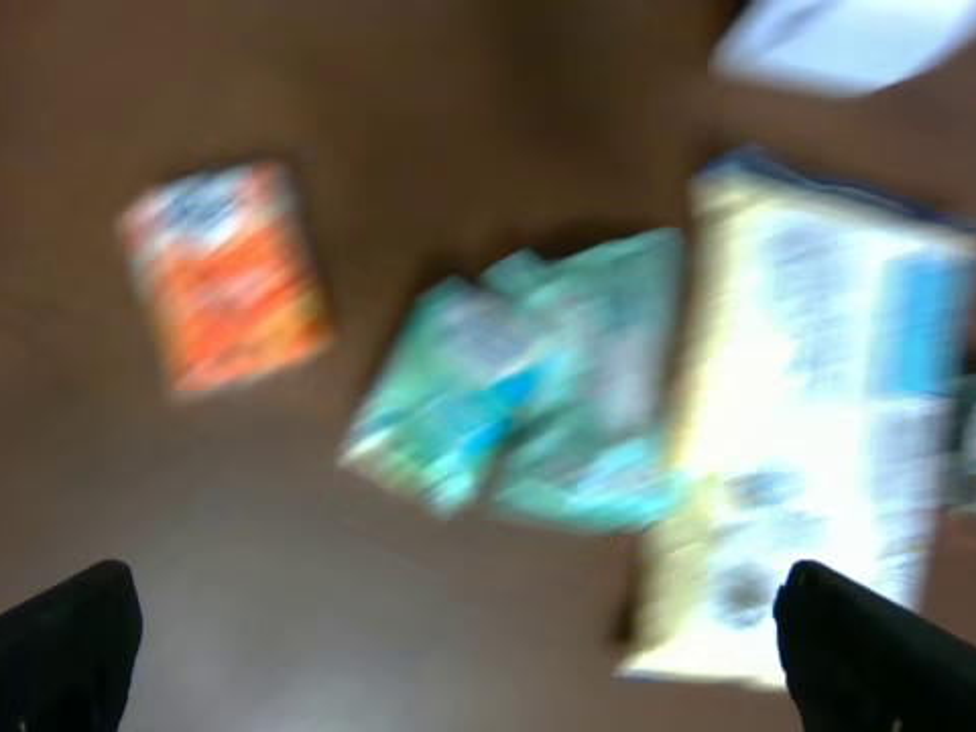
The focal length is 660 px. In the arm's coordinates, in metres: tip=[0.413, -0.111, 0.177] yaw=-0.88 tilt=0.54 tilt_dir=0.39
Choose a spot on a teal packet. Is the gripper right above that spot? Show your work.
Teal packet: pixel (458, 379)
Spot straight below the gripper: (370, 474)
Offset right in the picture ≈ 0.030 m
Offset up in the picture ≈ 0.039 m
Picture right, in the arm's axes = (cos(yaw), sin(yaw)) = (cos(-0.88), sin(-0.88)) = (0.637, -0.771)
Picture up, in the arm's axes = (-sin(yaw), cos(yaw)) = (0.771, 0.637)
Move = offset right × picture right + offset up × picture up = 0.030 × (0.637, -0.771) + 0.039 × (0.771, 0.637) = (0.049, 0.002) m
New position = tip + move = (0.413, -0.111) + (0.049, 0.002) = (0.462, -0.109) m
Length of the move = √(0.049² + 0.002²) = 0.049 m
Lined up (within 0.02 m)? 0.049 ≥ 0.02, so no
